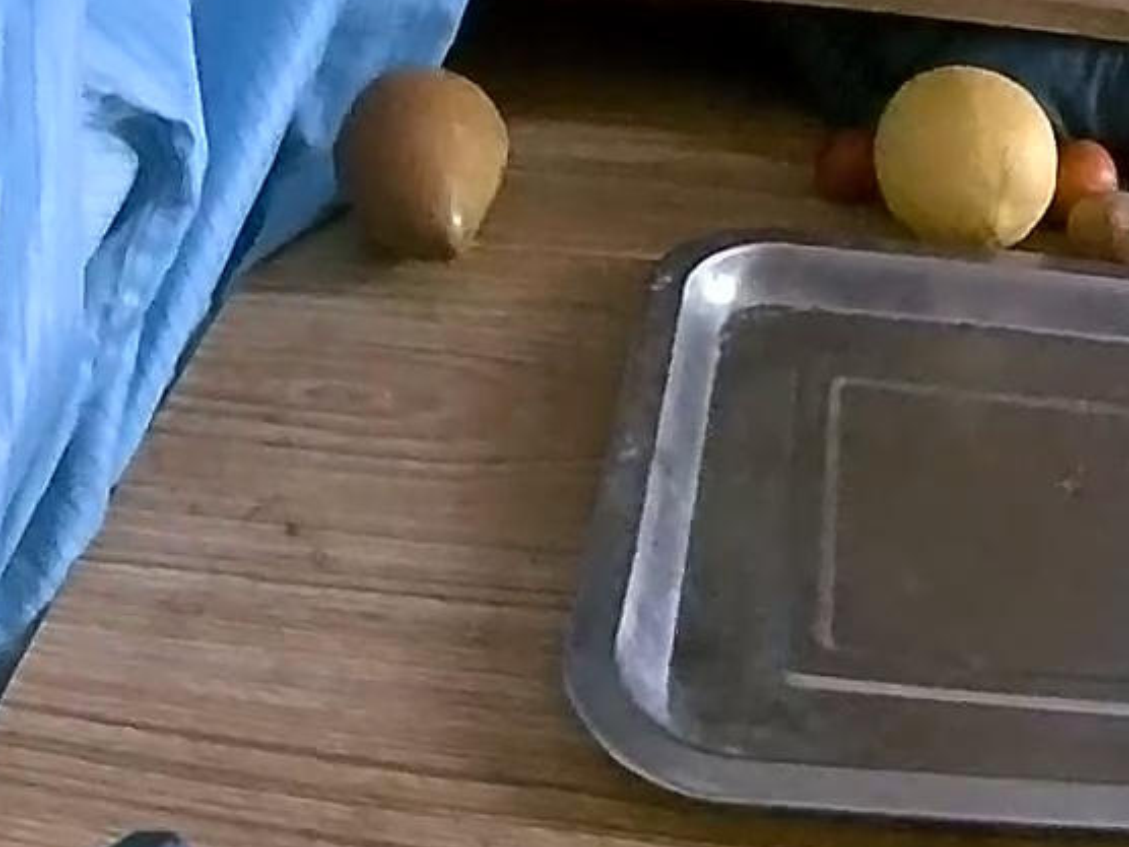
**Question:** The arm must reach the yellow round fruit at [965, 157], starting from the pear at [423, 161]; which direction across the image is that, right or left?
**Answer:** right

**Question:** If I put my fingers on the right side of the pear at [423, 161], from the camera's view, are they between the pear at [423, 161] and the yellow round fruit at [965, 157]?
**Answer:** yes

